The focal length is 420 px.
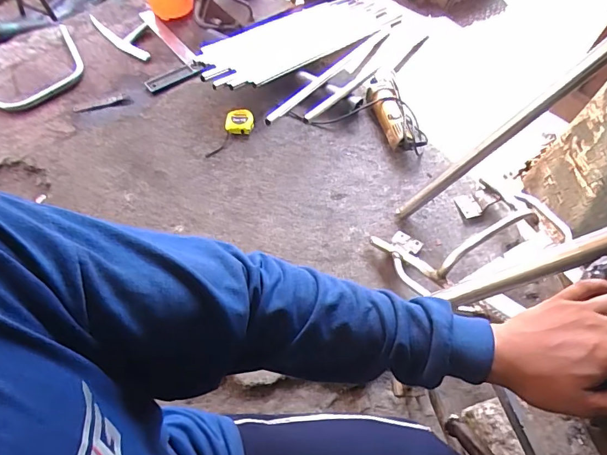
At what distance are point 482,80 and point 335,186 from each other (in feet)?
2.371

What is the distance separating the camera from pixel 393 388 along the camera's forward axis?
833mm

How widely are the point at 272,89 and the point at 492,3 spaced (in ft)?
2.846

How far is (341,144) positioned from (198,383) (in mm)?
834

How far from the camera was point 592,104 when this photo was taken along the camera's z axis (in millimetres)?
858

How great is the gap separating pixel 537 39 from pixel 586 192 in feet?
2.389

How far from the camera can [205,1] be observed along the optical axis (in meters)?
1.166

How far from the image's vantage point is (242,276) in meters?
0.343

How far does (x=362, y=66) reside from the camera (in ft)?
3.933

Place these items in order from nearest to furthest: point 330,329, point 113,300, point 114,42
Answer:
point 113,300 < point 330,329 < point 114,42

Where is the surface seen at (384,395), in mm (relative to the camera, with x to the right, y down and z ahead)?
(157, 329, 825)

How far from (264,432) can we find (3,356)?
403 mm

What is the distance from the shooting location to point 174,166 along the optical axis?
101.4cm

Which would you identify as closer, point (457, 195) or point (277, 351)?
point (277, 351)

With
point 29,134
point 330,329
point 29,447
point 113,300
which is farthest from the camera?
point 29,134

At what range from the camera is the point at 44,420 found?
0.195 m

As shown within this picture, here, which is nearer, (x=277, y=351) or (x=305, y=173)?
(x=277, y=351)

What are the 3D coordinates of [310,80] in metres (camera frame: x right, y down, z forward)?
(0.017, -0.367, 1.076)

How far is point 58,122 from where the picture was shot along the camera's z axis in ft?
3.394

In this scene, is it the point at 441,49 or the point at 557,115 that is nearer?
the point at 557,115

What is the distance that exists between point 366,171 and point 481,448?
30.17 inches

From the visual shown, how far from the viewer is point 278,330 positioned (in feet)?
1.146

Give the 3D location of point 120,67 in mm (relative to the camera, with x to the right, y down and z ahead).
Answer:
(-489, -427, 1136)
